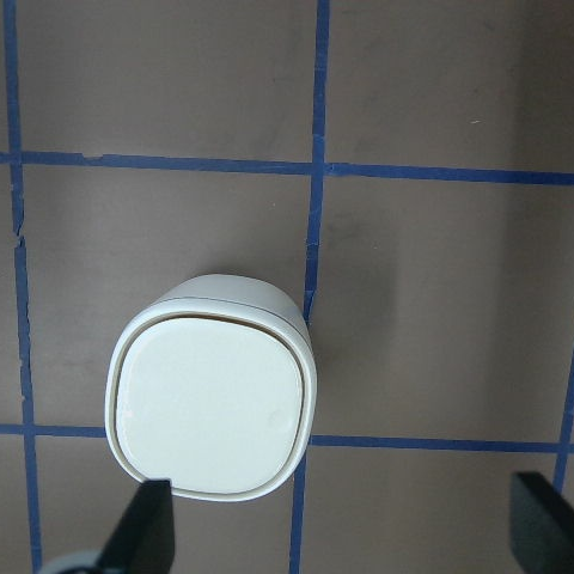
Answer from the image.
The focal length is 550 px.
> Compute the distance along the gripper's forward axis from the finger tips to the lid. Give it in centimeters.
18.1 centimetres
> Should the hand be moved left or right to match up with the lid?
left
